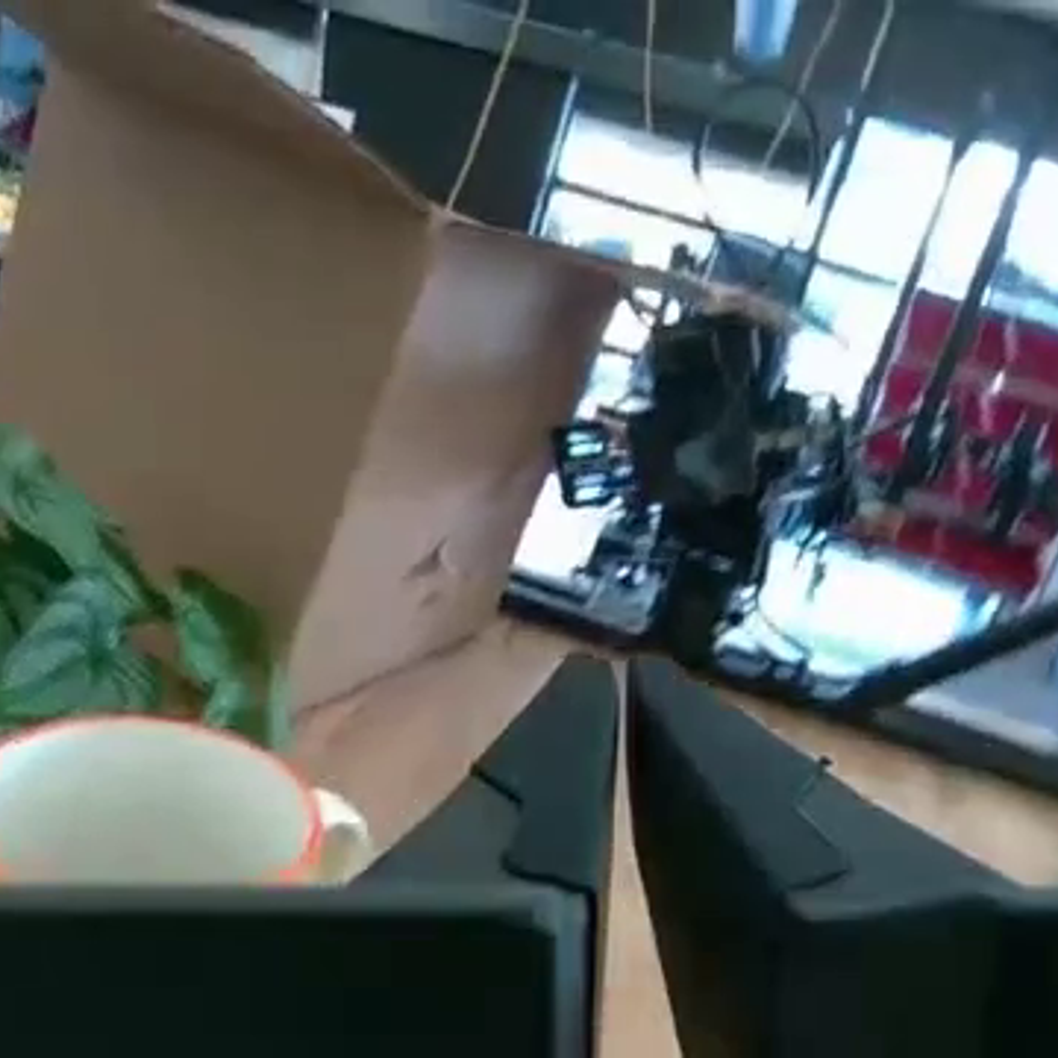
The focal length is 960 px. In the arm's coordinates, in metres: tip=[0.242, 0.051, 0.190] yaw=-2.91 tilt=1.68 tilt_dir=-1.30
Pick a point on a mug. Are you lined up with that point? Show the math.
Mug: pixel (104, 797)
Spot straight below the gripper: below the image
Error right in the image ~ -0.100 m
Error up in the image ~ 0.137 m
Image right, in the arm's axes = (cos(yaw), sin(yaw)) = (cos(-2.91), sin(-2.91)) = (-0.973, -0.230)
Image up, in the arm's axes = (-sin(yaw), cos(yaw)) = (0.230, -0.973)
Move = error right * image right + error up * image up = -0.100 * (-0.973, -0.230) + 0.137 * (0.230, -0.973) = (0.129, -0.110) m
Target = tip + move = (0.242, 0.051) + (0.129, -0.110) = (0.371, -0.059) m
Distance to move = sqrt(0.129**2 + (-0.110)**2) = 0.170 m
Lined up (within 0.02 m)? 0.170 >= 0.02, so no
